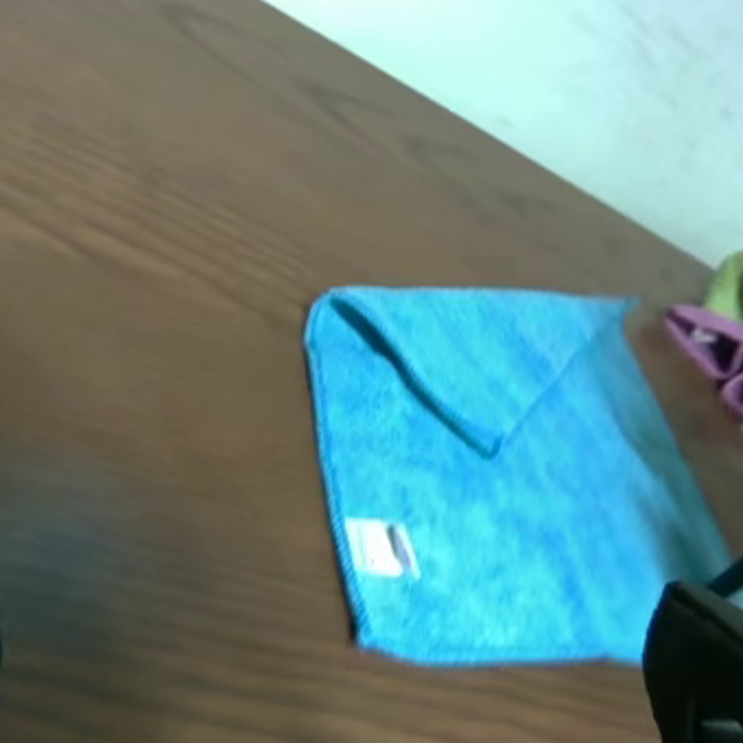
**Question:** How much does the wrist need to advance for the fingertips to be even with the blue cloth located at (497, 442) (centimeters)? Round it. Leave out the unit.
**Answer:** 25

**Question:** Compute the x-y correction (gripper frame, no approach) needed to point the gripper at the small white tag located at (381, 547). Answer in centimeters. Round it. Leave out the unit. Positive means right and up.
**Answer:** [3, -12]

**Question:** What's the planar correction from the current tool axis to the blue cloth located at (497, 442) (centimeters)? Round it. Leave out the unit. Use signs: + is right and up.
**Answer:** [10, -13]

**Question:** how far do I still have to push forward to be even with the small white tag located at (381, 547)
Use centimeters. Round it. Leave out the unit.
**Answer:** 16

